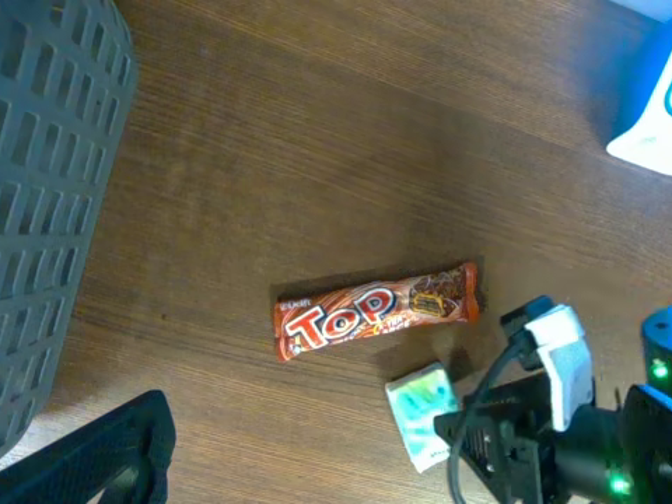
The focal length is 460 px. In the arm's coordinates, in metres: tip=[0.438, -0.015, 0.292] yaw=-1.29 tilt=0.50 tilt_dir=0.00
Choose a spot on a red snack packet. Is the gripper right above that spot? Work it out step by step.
Red snack packet: pixel (360, 312)
Going straight down, the gripper lands at: (346, 301)
Gap right in the image ≈ 0.012 m
Gap up in the image ≈ -0.010 m
Image right, in the arm's axes = (cos(yaw), sin(yaw)) = (cos(-1.29), sin(-1.29)) = (0.277, -0.961)
Image up, in the arm's axes = (-sin(yaw), cos(yaw)) = (0.961, 0.277)
Move = gap right * image right + gap up * image up = 0.012 * (0.277, -0.961) + (-0.010) * (0.961, 0.277) = (-0.006, -0.014) m
Goal = tip + move = (0.438, -0.015) + (-0.006, -0.014) = (0.432, -0.029) m
Length of the move = sqrt((-0.006)^2 + (-0.014)^2) = 0.015 m
Lined up (within 0.02 m)? 0.015 < 0.02, so yes
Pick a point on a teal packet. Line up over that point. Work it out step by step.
Teal packet: pixel (419, 392)
Going straight down, the gripper lands at: (346, 301)
Gap right in the image ≈ 0.063 m
Gap up in the image ≈ -0.078 m
Image right, in the arm's axes = (cos(yaw), sin(yaw)) = (cos(-1.29), sin(-1.29)) = (0.277, -0.961)
Image up, in the arm's axes = (-sin(yaw), cos(yaw)) = (0.961, 0.277)
Move = gap right * image right + gap up * image up = 0.063 * (0.277, -0.961) + (-0.078) * (0.961, 0.277) = (-0.058, -0.082) m
Goal = tip + move = (0.438, -0.015) + (-0.058, -0.082) = (0.380, -0.097) m
Length of the move = sqrt((-0.058)^2 + (-0.082)^2) = 0.100 m
Lined up already (within 0.02 m)? 0.100 >= 0.02, so no
